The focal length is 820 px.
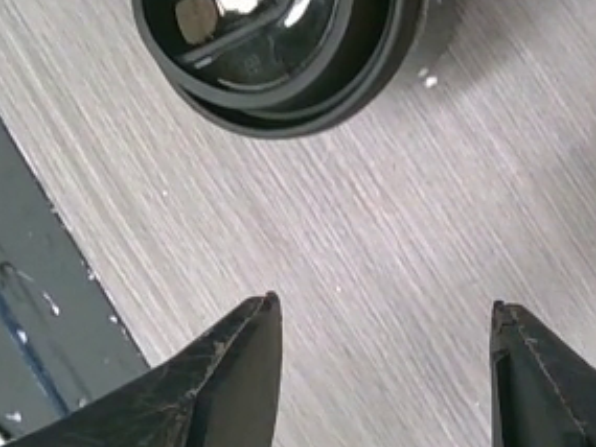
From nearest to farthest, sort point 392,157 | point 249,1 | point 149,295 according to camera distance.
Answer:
point 249,1
point 392,157
point 149,295

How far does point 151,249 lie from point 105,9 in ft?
0.366

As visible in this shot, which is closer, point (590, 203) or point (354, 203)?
point (590, 203)

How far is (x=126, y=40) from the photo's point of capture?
38.1 centimetres

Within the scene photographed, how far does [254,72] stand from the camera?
0.233m

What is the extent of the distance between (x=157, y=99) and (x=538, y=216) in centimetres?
17.8

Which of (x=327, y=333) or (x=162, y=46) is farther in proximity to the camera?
(x=327, y=333)

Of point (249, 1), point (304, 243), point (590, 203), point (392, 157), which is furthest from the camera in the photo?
point (304, 243)

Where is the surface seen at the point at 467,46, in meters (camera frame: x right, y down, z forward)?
(0.067, -0.069, 0.316)

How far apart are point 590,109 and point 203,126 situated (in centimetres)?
16.8

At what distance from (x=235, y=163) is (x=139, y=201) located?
5.5 cm

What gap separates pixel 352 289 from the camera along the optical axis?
353 mm

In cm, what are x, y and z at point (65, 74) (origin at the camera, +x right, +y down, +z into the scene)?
(-10.7, -7.0, 39.8)

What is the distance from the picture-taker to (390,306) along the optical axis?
347mm

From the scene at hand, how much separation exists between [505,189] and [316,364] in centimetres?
11.6

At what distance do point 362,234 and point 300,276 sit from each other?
36mm

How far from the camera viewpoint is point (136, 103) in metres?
0.384

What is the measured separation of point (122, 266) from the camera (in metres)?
0.402

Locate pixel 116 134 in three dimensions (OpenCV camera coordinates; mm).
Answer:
(-83, -41, 392)

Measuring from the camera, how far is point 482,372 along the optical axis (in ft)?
1.096

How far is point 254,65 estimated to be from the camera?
0.232 m

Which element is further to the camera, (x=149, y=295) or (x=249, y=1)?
(x=149, y=295)

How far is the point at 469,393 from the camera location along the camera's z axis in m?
0.338
